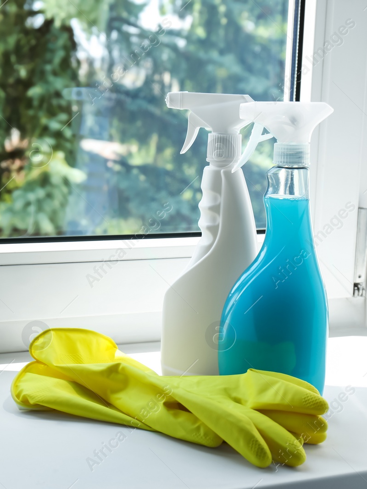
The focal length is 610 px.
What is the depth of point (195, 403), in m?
0.536
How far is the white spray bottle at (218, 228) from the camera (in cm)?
61.6
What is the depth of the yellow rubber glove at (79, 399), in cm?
58.9
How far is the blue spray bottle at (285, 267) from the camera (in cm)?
57.2
